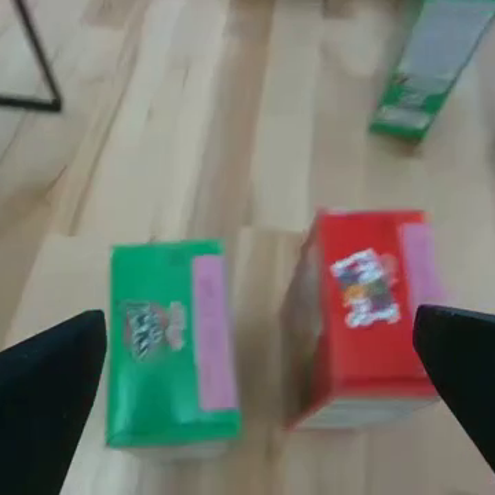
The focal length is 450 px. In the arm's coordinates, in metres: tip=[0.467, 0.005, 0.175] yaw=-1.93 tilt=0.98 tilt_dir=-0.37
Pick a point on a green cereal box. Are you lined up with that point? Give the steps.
Green cereal box: pixel (173, 400)
Where the gripper would land if it went straight down: (235, 469)
Offset right in the image ≈ -0.024 m
Offset up in the image ≈ -0.002 m
Image right, in the arm's axes = (cos(yaw), sin(yaw)) = (cos(-1.93), sin(-1.93)) = (-0.352, -0.936)
Image up, in the arm's axes = (-sin(yaw), cos(yaw)) = (0.936, -0.352)
Move = offset right × image right + offset up × image up = -0.024 × (-0.352, -0.936) + (-0.002) × (0.936, -0.352) = (0.007, 0.023) m
Goal = tip + move = (0.467, 0.005) + (0.007, 0.023) = (0.474, 0.028) m
Distance to move = √(0.007² + 0.023²) = 0.024 m
Lined up (within 0.02 m)? 0.024 ≥ 0.02, so no
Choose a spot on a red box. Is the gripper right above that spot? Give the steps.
Red box: pixel (366, 277)
Where the gripper would land if it went straight down: (235, 469)
Offset right in the image ≈ 0.045 m
Offset up in the image ≈ 0.040 m
Image right, in the arm's axes = (cos(yaw), sin(yaw)) = (cos(-1.93), sin(-1.93)) = (-0.352, -0.936)
Image up, in the arm's axes = (-sin(yaw), cos(yaw)) = (0.936, -0.352)
Move = offset right × image right + offset up × image up = 0.045 × (-0.352, -0.936) + 0.040 × (0.936, -0.352) = (0.022, -0.056) m
Goal = tip + move = (0.467, 0.005) + (0.022, -0.056) = (0.489, -0.051) m
Distance to move = √(0.022² + (-0.056)²) = 0.060 m
Lined up (within 0.02 m)? 0.060 ≥ 0.02, so no
